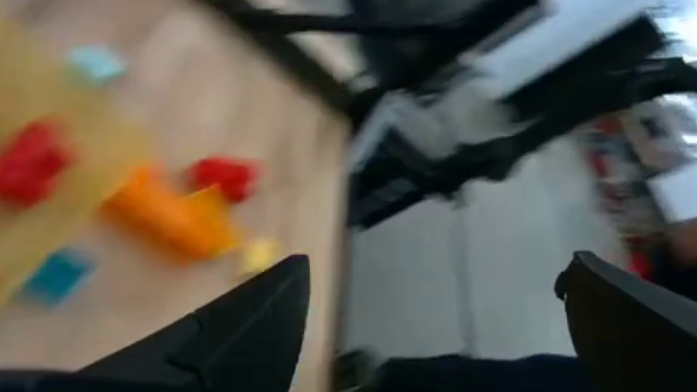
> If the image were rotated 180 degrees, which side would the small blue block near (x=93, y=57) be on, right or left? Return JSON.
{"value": "right"}
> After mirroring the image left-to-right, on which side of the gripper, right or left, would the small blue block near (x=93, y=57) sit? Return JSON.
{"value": "right"}
